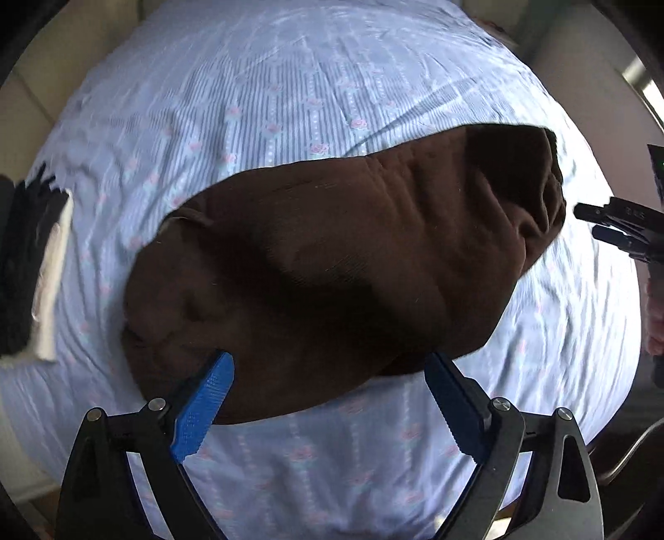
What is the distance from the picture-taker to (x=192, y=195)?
0.748 ft

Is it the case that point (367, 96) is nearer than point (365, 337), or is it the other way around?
point (365, 337)

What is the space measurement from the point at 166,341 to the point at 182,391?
0.127m

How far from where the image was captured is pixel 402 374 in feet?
0.660

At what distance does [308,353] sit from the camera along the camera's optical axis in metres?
0.191

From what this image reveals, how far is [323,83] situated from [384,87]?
8.8 cm

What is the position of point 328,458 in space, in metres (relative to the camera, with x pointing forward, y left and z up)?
(0.189, -0.001, -0.156)

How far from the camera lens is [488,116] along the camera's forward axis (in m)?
0.304

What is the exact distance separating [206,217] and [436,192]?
0.661 ft

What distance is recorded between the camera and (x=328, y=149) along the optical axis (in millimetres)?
248

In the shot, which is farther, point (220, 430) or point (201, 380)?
point (220, 430)

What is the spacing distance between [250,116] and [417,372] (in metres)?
0.333

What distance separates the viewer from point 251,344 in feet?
0.613

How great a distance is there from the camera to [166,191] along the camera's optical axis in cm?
22.8

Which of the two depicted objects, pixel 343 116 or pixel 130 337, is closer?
pixel 130 337

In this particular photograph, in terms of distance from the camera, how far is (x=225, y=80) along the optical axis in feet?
0.907

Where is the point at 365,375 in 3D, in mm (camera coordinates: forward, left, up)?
(192, -30, -73)

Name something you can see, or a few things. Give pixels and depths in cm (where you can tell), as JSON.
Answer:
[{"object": "brown pants", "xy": [340, 266]}, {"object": "dark folded garment", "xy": [25, 266]}, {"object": "bed", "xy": [332, 83], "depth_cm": 27.9}]
